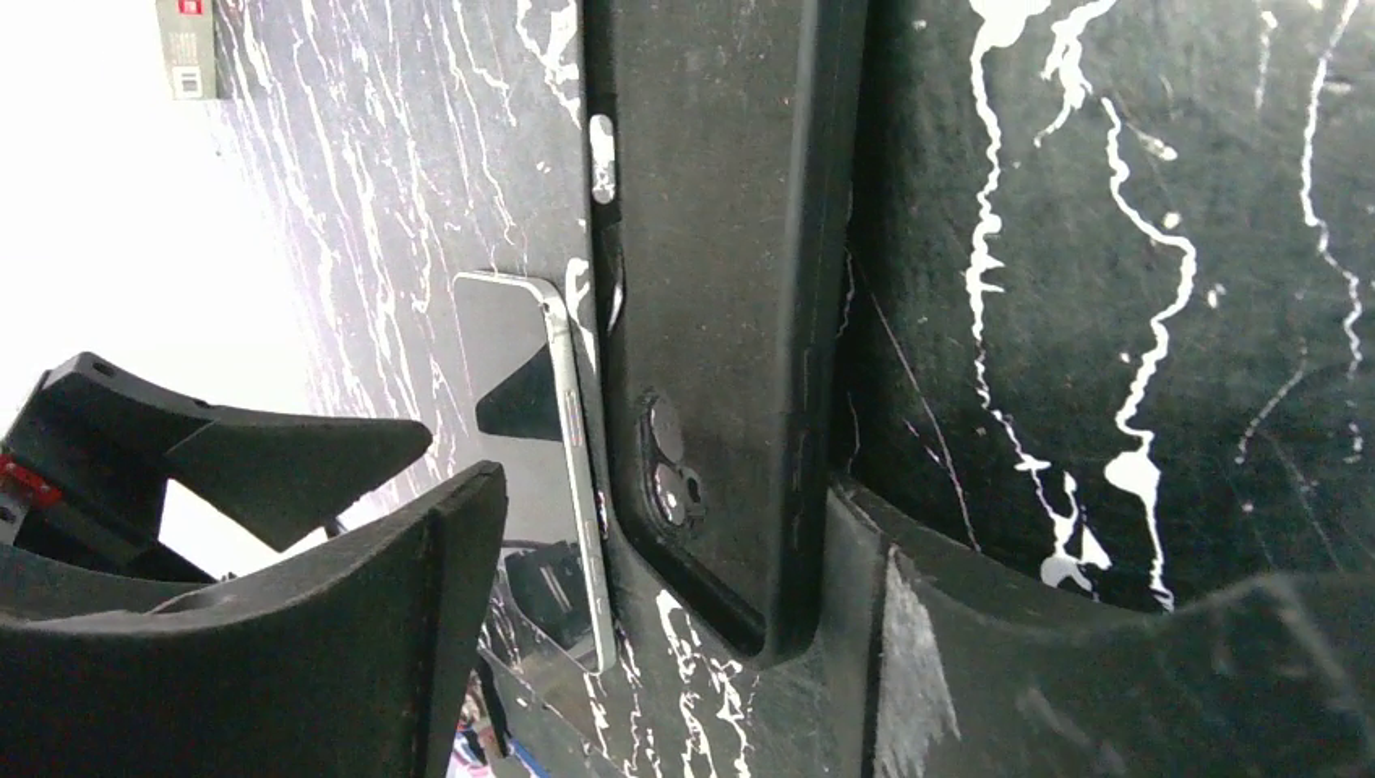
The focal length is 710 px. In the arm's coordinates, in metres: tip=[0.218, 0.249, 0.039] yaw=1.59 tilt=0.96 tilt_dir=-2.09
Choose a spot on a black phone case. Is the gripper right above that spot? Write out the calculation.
Black phone case: at (723, 85)
Spot straight below the gripper: (702, 457)
Offset right in the image ≈ 0.000 m
Offset up in the image ≈ 0.076 m
Image right, in the arm's axes = (cos(yaw), sin(yaw)) = (cos(1.59), sin(1.59)) = (-0.019, 1.000)
Image up, in the arm's axes = (-sin(yaw), cos(yaw)) = (-1.000, -0.019)
Move = offset right × image right + offset up × image up = 0.000 × (-0.019, 1.000) + 0.076 × (-1.000, -0.019) = (-0.076, -0.001) m
New position = tip + move = (0.218, 0.249) + (-0.076, -0.001) = (0.142, 0.248) m
Length of the move = √((-0.076)² + (-0.001)²) = 0.076 m
Lined up (within 0.02 m)? 0.076 ≥ 0.02, so no
